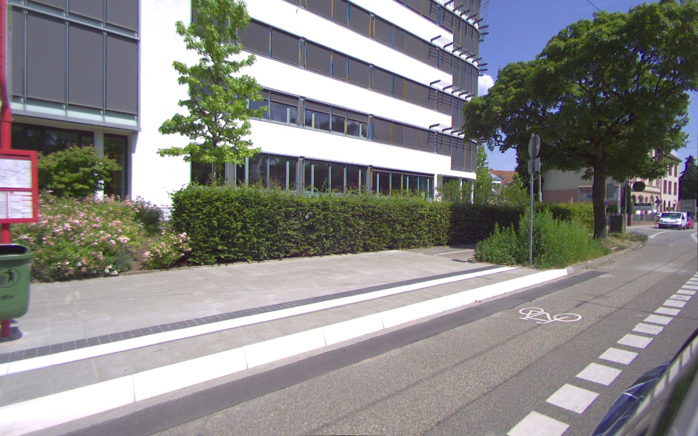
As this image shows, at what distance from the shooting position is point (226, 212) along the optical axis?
866 cm

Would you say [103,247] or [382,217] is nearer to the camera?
[103,247]

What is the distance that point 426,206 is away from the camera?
13.6 m

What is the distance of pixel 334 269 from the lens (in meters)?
8.34

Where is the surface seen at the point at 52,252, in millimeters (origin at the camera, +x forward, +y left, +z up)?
(6516, 5275, -678)

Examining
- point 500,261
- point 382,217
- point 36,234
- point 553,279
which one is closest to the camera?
point 36,234

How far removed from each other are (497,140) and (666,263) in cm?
1050

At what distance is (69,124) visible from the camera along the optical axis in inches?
514

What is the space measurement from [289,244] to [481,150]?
30478 millimetres

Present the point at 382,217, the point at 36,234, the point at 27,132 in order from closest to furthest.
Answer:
the point at 36,234
the point at 382,217
the point at 27,132

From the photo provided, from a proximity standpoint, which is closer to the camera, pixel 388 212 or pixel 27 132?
pixel 388 212

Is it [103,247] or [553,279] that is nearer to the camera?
[103,247]

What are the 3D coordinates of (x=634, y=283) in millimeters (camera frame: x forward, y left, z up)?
(7711, -6195, -1434)

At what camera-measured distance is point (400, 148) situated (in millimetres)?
24379

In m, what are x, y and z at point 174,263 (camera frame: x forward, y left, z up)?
(8.13, 3.83, -1.09)

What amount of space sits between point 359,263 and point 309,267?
4.72ft

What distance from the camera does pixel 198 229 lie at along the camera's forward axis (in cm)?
822

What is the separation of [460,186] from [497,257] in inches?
609

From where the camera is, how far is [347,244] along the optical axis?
11140 mm

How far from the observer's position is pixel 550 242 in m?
9.79

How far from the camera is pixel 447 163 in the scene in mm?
27981

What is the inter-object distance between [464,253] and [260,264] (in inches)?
268

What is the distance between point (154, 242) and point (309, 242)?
171 inches
